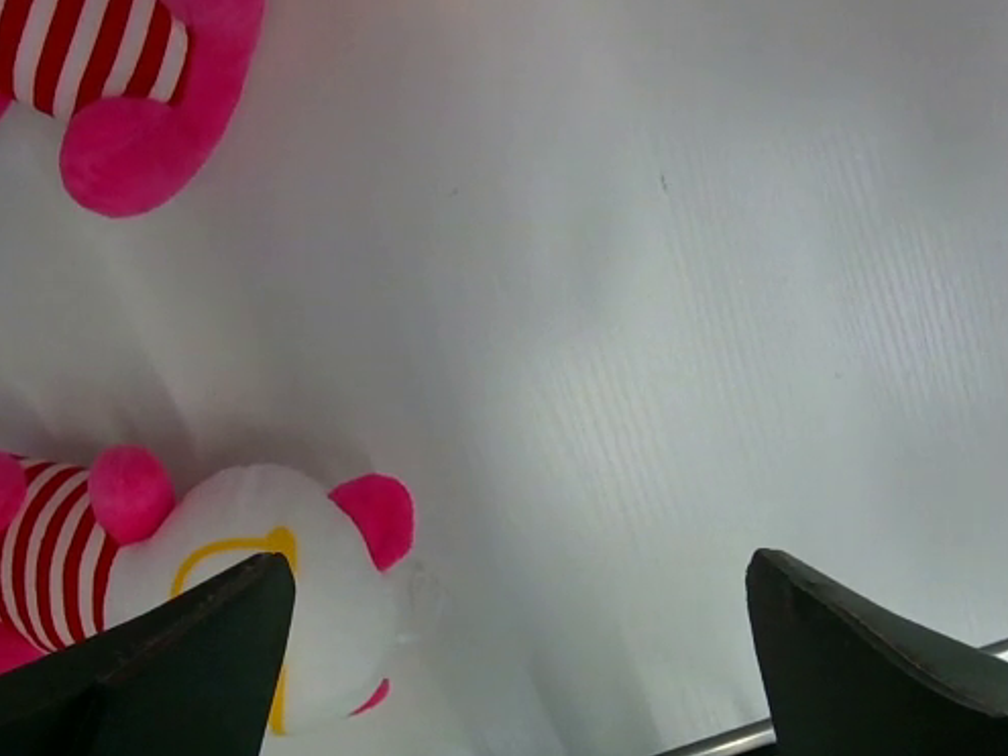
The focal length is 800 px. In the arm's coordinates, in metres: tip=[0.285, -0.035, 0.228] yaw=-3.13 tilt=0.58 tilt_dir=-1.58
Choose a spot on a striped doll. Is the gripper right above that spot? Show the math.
Striped doll: pixel (127, 60)
Spot straight below the gripper: (514, 377)
Error right in the picture ~ -0.127 m
Error up in the picture ~ 0.117 m
Picture right, in the arm's axes = (cos(yaw), sin(yaw)) = (cos(-3.13), sin(-3.13)) = (-1.000, -0.012)
Picture up, in the arm's axes = (-sin(yaw), cos(yaw)) = (0.012, -1.000)
Move = error right * picture right + error up * picture up = -0.127 * (-1.000, -0.012) + 0.117 * (0.012, -1.000) = (0.128, -0.115) m
New position = tip + move = (0.285, -0.035) + (0.128, -0.115) = (0.413, -0.150) m
Distance to move = sqrt(0.128**2 + (-0.115)**2) = 0.172 m
Lined up (within 0.02 m)? 0.172 >= 0.02, so no
